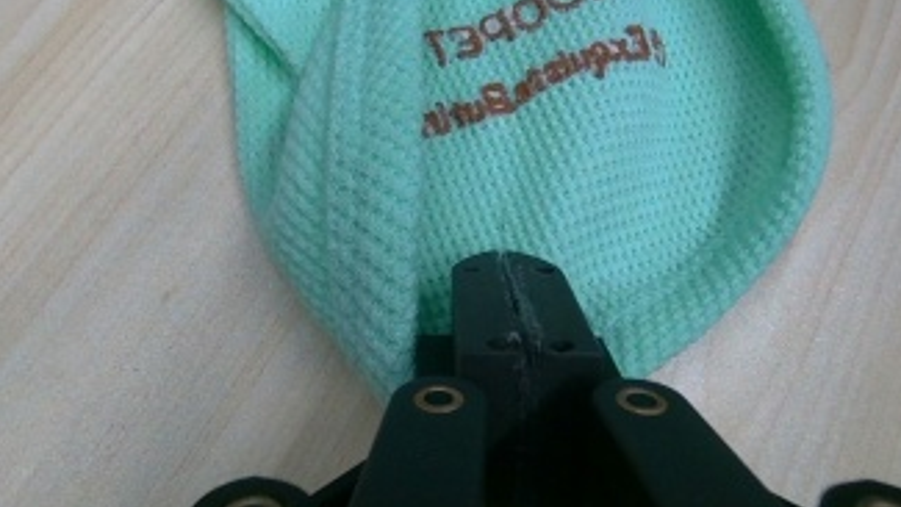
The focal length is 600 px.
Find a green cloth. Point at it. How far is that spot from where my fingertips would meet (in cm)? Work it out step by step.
Where the fingertips would meet: at (500, 306), depth ≈ 11.4 cm
Green cloth: at (544, 95), depth ≈ 10.6 cm
Forward = object depth - fingertip depth = 10.6 - 11.4 = -0.8 cm
Right of the fingertips ≈ 0.7 cm
Down from the fingertips ≈ -3.8 cm
Straight-line distance = √(forward² + right² + down²) = √((-0.8)² + 0.7² + (-3.8)²) = 3.9 cm
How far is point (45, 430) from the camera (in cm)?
10.1
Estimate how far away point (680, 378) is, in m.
0.11
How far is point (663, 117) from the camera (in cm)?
11.1
